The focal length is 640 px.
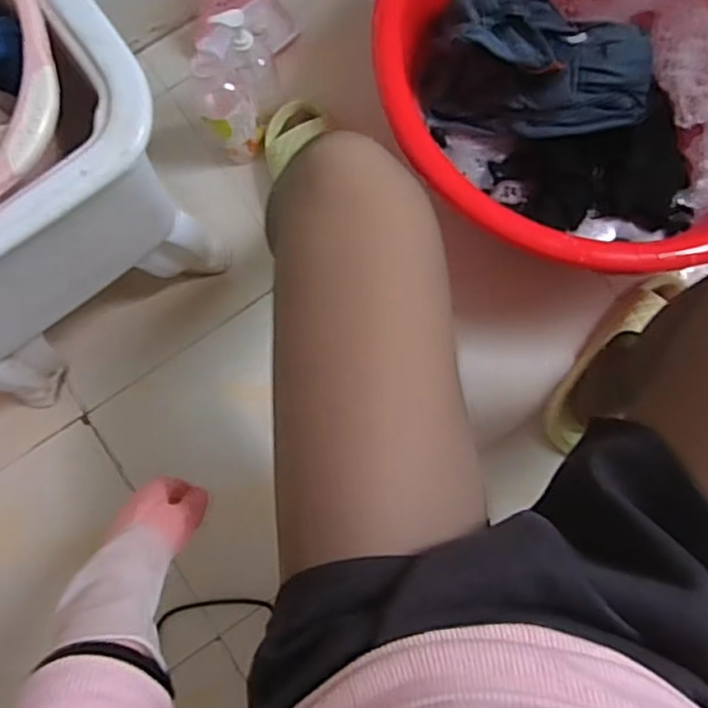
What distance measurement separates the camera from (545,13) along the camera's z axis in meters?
0.76

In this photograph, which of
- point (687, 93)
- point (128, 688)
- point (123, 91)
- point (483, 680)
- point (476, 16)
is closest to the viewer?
point (483, 680)

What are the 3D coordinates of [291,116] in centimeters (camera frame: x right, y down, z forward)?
(-8.5, -32.6, 88.3)

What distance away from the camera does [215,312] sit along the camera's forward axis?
0.89 meters

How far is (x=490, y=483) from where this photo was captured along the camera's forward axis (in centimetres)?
86.9

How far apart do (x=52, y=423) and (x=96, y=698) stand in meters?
0.56

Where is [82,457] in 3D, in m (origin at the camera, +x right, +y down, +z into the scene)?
(-0.363, 0.139, 0.872)

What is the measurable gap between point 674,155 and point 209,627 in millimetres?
844

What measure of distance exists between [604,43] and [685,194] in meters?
0.21

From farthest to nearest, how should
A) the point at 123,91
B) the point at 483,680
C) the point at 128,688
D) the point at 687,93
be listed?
the point at 687,93 > the point at 123,91 > the point at 128,688 > the point at 483,680

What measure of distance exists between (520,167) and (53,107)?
562 millimetres

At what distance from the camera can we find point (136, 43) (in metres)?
0.89

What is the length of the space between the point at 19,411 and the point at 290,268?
61.2cm

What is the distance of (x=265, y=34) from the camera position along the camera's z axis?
943 millimetres

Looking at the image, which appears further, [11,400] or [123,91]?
[11,400]

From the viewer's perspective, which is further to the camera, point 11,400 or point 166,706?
point 11,400

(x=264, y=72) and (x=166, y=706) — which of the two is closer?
(x=166, y=706)

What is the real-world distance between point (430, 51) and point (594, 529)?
0.60 m

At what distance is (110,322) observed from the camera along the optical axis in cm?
89.1

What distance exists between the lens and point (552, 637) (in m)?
0.36

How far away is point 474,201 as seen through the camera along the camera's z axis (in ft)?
2.27

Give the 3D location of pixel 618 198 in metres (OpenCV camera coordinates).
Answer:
(0.336, -0.197, 0.804)

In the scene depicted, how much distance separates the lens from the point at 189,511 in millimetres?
606
